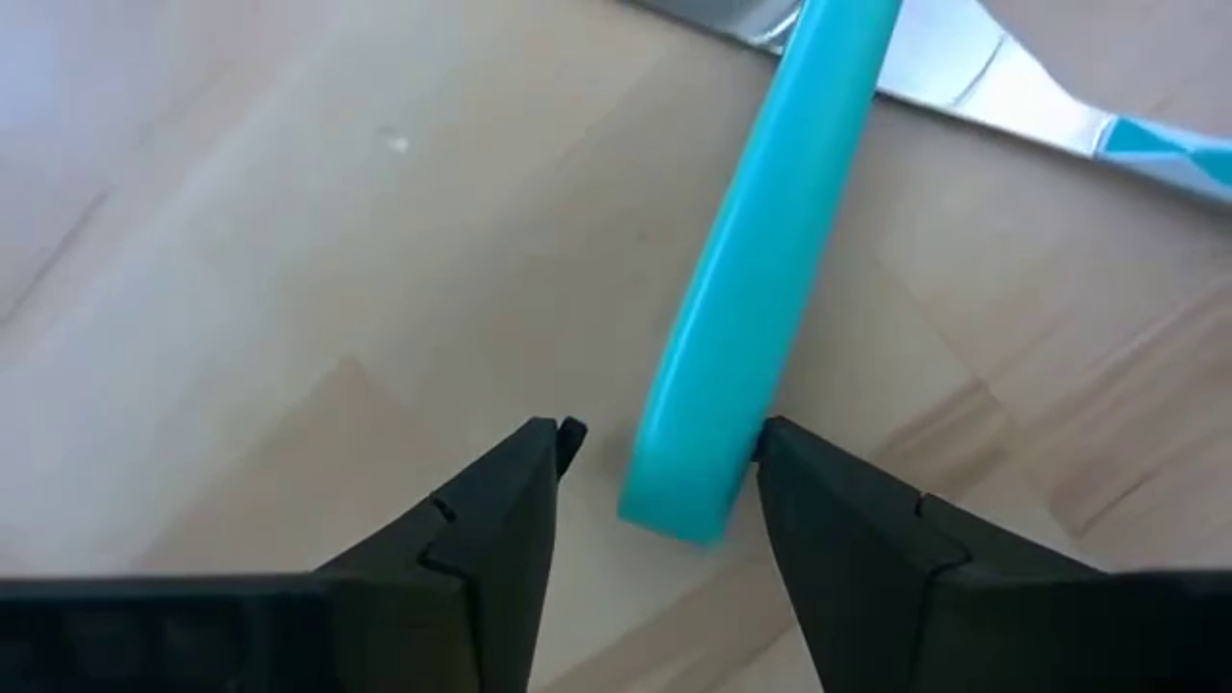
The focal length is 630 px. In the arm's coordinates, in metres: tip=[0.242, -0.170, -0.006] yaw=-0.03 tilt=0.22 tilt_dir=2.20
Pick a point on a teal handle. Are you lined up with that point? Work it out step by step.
Teal handle: pixel (761, 253)
Where the gripper would land: (672, 452)
Error right in the picture: about 0.014 m
Error up in the picture: about 0.034 m
Picture right, in the arm's axes = (cos(yaw), sin(yaw)) = (cos(-0.03), sin(-0.03)) = (1.000, -0.030)
Picture up, in the arm's axes = (-sin(yaw), cos(yaw)) = (0.030, 1.000)
Move = error right * picture right + error up * picture up = 0.014 * (1.000, -0.030) + 0.034 * (0.030, 1.000) = (0.015, 0.034) m
Goal = tip + move = (0.242, -0.170) + (0.015, 0.034) = (0.257, -0.136) m
Distance to move = sqrt(0.015^2 + 0.034^2) = 0.037 m
Lined up (within 0.02 m)? 0.037 >= 0.02, so no
